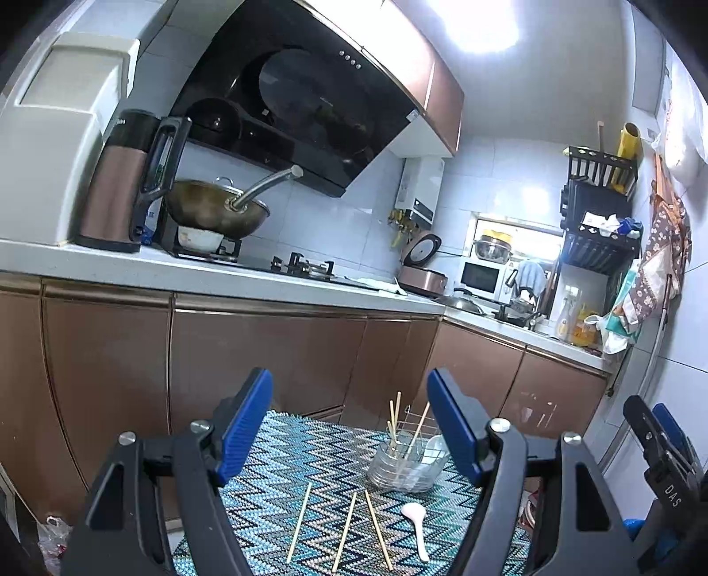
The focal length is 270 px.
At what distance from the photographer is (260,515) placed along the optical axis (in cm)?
31.9

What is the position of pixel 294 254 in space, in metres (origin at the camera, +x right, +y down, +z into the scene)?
(-0.202, -0.160, 0.963)

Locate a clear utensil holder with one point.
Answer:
(407, 463)

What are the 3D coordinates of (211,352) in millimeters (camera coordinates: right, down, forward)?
(-278, 107, 488)

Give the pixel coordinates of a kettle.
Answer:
[120, 186]

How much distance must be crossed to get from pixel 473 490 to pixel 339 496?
0.316 meters

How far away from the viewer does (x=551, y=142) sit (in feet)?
4.413

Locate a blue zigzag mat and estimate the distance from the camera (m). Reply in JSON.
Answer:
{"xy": [283, 470], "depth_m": 0.451}

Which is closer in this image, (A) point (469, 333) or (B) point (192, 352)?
(B) point (192, 352)

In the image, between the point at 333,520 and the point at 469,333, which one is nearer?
the point at 333,520

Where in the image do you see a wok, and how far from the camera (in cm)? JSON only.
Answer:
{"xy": [217, 208], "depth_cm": 57.4}

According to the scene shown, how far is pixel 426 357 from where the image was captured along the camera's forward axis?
1.305m

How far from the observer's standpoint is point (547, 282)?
1354 millimetres

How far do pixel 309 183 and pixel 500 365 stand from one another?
47.60 inches

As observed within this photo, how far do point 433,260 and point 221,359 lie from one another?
1721 millimetres

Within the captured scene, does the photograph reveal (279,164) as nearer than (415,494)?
No

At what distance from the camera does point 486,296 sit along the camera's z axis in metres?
1.619

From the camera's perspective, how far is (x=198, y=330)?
1.498 ft

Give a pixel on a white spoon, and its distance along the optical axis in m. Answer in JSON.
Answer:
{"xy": [416, 519], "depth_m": 0.361}

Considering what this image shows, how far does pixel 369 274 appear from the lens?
171.0 cm

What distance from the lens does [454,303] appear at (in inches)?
51.96

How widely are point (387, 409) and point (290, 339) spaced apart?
0.733 meters
